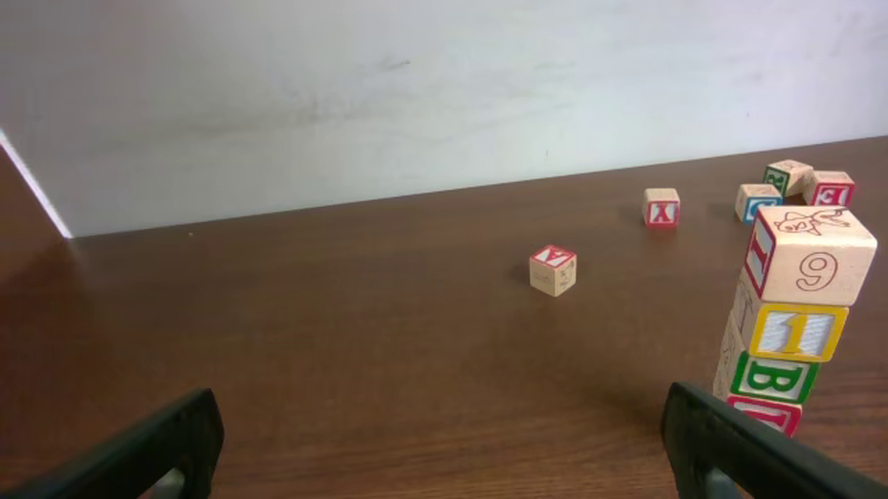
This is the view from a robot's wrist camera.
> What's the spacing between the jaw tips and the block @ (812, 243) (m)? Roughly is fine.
Around 0.15m
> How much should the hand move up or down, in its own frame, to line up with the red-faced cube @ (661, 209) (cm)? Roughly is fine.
Down by 9cm
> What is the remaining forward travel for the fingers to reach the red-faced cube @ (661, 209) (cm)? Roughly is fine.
Around 37cm
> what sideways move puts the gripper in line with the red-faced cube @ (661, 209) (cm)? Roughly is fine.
Right by 22cm
